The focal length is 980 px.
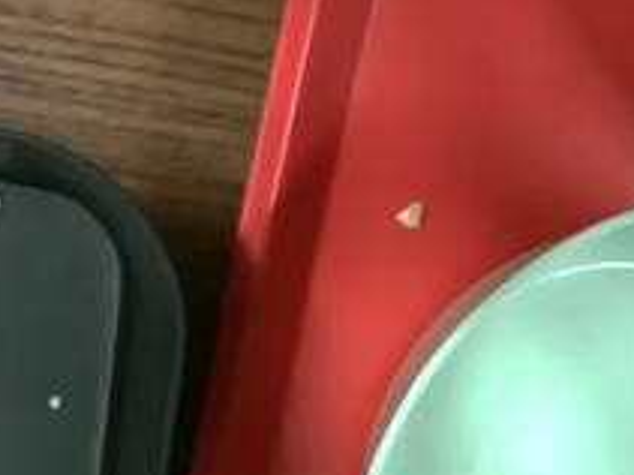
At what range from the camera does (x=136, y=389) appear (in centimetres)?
17.5

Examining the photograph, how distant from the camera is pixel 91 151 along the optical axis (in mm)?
173

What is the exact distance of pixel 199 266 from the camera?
178 millimetres

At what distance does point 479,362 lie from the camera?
181mm

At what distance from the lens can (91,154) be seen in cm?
17.3

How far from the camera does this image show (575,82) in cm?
18.0

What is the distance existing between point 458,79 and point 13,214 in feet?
0.260

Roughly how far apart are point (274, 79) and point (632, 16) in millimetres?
69

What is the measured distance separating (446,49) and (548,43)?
19 mm

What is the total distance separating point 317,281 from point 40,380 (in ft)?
0.165

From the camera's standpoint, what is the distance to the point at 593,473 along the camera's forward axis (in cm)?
18.8

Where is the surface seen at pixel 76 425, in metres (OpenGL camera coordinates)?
(-0.041, -0.033, -0.176)

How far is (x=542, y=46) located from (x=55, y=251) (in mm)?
93

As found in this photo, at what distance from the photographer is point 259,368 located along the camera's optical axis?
0.176m

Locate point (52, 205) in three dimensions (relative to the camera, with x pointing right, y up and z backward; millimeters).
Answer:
(-43, 5, -172)

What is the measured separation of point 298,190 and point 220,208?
0.015m

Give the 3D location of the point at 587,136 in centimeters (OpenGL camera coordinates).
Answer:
(5.1, 1.9, -18.1)

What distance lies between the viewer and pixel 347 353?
0.592 feet
